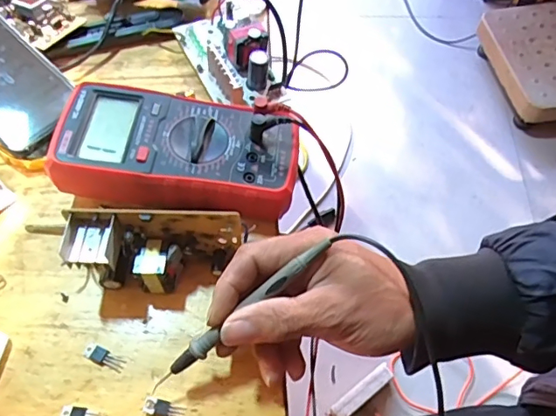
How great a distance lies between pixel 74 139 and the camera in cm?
38.0

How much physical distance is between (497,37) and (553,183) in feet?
1.204

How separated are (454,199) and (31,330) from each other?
0.892m

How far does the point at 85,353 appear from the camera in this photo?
351mm

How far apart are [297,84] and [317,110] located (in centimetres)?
13.6

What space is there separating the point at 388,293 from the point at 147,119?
0.222m

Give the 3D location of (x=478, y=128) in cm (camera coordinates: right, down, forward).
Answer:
(44.8, -17.7, 114.7)

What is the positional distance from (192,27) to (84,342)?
0.303 meters

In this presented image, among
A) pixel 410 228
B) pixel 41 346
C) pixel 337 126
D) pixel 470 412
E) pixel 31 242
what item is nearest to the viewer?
pixel 41 346

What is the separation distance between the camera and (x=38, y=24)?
0.481 meters

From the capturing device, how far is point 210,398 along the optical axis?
33.9 centimetres

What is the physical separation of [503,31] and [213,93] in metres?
0.977

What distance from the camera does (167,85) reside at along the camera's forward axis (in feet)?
1.571

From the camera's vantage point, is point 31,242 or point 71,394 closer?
point 71,394

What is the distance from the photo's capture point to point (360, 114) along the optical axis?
1147mm

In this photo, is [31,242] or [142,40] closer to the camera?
[31,242]

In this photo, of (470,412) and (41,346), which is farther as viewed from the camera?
(470,412)

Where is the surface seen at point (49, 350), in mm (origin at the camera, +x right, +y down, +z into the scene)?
(-157, 98, 354)

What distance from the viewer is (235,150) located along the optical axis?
1.285 feet

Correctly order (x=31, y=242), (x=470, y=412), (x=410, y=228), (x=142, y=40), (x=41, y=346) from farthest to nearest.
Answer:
(x=410, y=228), (x=470, y=412), (x=142, y=40), (x=31, y=242), (x=41, y=346)

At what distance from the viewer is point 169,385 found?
340 mm

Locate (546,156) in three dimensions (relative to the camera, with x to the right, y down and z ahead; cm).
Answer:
(57.5, -11.1, 110.0)

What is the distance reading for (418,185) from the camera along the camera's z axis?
1.080 metres
